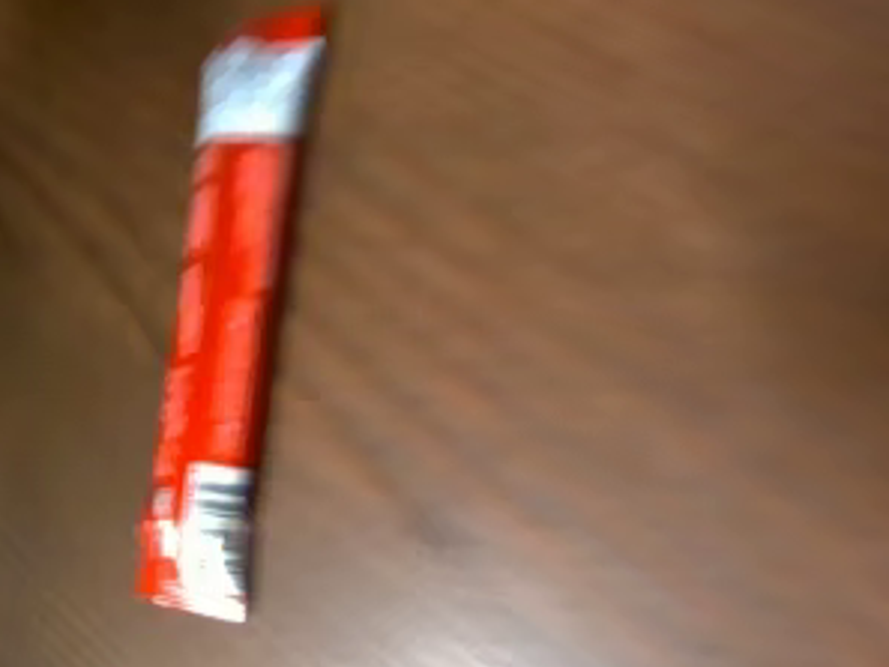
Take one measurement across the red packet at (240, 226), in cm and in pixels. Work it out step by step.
Physical size ≈ 15.5 cm
Opposite edges: (189, 609), (269, 19)
Apparent size = sqrt((269 - 189)^2 + (609 - 19)^2) = 595 px
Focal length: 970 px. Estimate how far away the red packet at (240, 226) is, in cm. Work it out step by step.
Distance from the camera = focal length * physical size / apparent size = 970 * 15.5 / 595 = 25.3 cm
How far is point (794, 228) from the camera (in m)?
0.193
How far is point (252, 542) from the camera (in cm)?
25.5
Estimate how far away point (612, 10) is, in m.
0.212
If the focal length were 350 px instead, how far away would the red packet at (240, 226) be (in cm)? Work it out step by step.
Distance from the camera = focal length * physical size / apparent size = 350 * 15.5 / 595 = 9.1 cm
